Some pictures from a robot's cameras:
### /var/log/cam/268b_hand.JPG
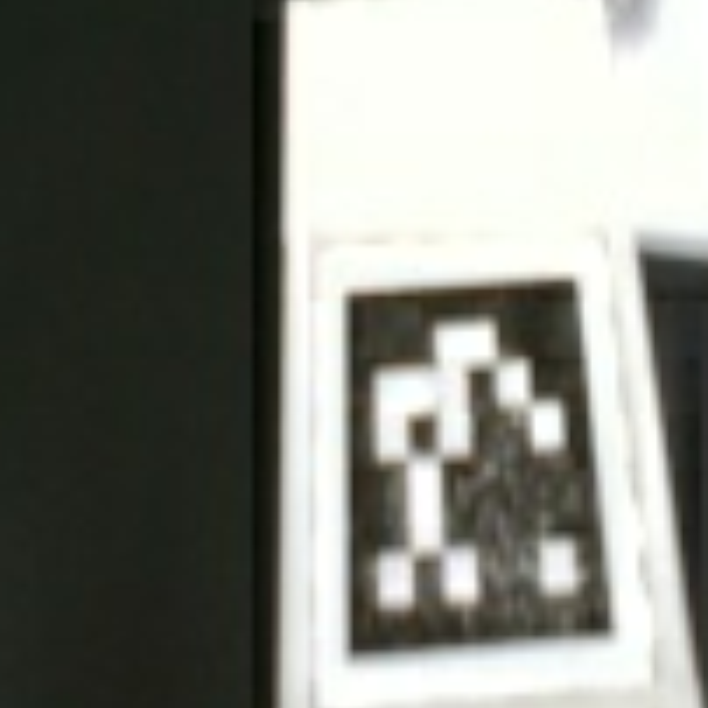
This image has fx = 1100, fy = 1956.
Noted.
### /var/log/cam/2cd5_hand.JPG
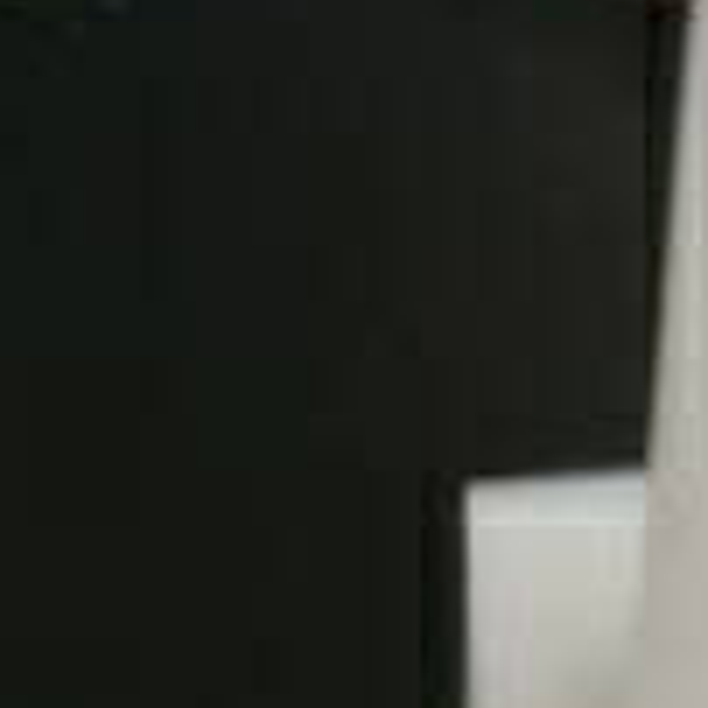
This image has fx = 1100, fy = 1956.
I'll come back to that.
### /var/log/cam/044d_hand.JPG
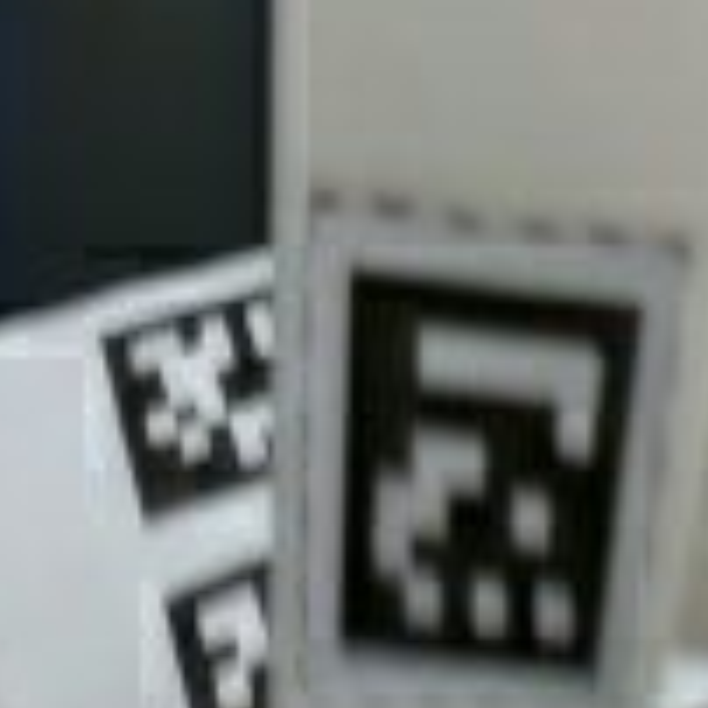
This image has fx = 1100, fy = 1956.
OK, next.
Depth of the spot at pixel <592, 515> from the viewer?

7.9 cm

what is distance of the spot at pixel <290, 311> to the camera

7.6 cm

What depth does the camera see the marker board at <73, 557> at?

23.9 cm

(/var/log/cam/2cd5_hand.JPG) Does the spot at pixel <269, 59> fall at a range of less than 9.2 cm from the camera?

Nope

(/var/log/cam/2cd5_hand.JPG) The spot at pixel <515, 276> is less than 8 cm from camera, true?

Nope

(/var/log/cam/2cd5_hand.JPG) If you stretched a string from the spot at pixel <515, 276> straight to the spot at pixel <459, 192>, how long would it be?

1.5 cm

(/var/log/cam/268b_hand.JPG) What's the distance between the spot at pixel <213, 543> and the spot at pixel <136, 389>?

2.4 cm

